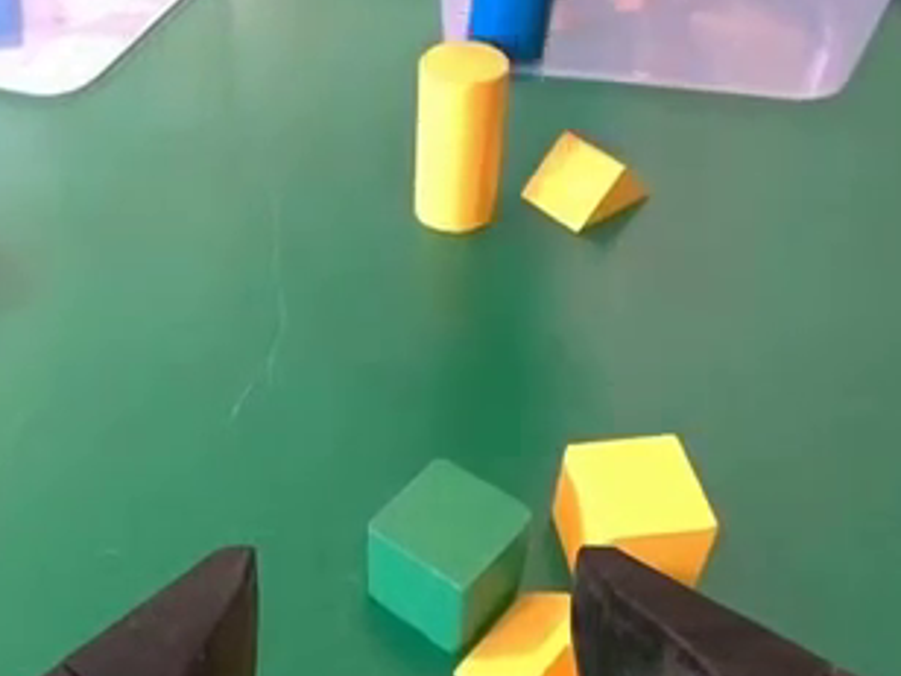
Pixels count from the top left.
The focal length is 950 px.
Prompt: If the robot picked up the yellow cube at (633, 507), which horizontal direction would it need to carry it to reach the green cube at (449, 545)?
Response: Left.

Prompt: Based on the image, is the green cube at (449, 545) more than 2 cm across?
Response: Yes.

